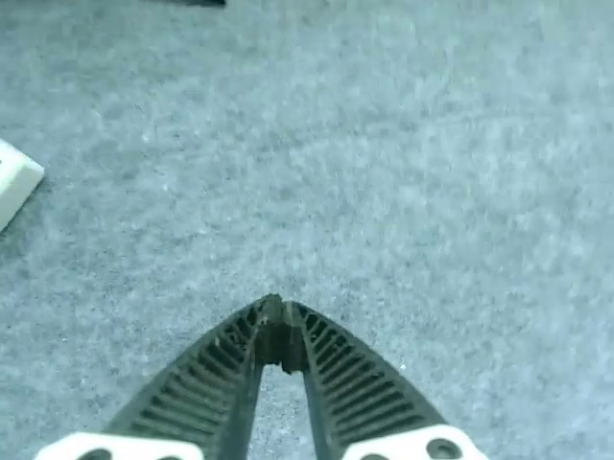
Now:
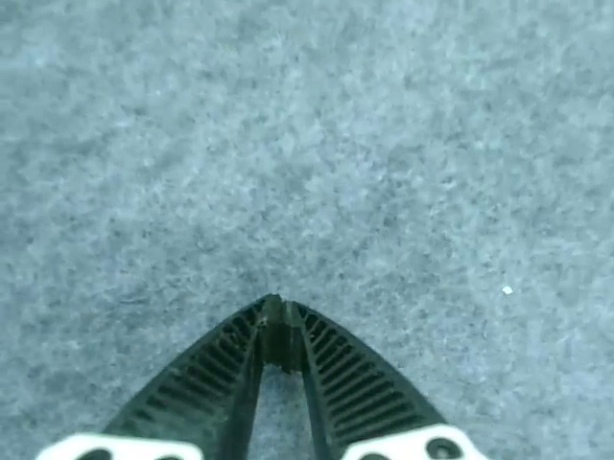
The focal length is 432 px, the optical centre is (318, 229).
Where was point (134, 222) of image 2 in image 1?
[196, 289]
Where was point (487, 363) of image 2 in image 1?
hidden
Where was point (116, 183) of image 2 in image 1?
[191, 264]
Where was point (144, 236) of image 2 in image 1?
[200, 299]
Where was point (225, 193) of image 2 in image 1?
[254, 283]
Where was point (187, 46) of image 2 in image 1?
[250, 196]
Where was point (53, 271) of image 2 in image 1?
[139, 309]
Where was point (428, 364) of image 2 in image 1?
hidden
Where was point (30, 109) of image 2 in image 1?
[149, 211]
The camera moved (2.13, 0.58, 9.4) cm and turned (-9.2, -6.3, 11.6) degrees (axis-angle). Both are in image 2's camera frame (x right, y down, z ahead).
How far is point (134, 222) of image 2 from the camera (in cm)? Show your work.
Match in image 1: (196, 289)
Lens distortion: small
Without the rotation = (196, 289) rotated by (9.2, 6.3, -11.6) degrees = (254, 237)
Parallax in x = 254 − 134 = 120 px
Pixels from centre = 254 − 318 = -64 px
Depth = (focal length × move right − pixels from centre × move ahead) / parallax = (432 × 2.13 − (-64) × 9.4) / 120 = (920.16 − (-601.6)) / 120 = 1521.76 / 120 = 12.7 cm
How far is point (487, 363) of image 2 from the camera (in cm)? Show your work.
Match in image 1: hidden, so can't triangulate
Depth ≈ 12.4 cm
